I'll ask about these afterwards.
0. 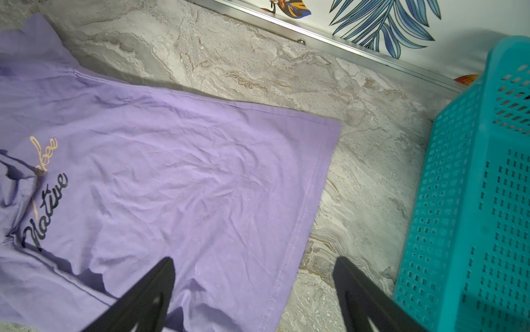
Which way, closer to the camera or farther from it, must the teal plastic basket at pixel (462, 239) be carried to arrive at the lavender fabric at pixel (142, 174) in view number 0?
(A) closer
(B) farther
(B) farther
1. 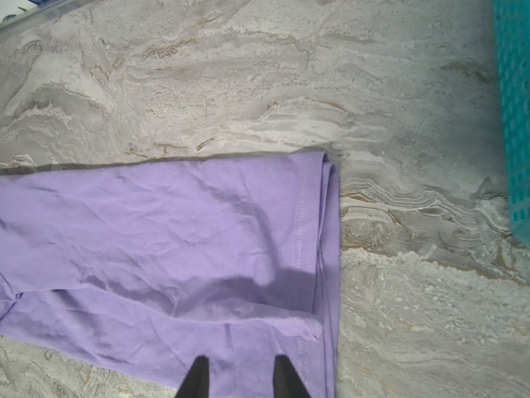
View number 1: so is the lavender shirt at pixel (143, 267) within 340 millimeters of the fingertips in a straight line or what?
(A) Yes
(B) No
(A) Yes
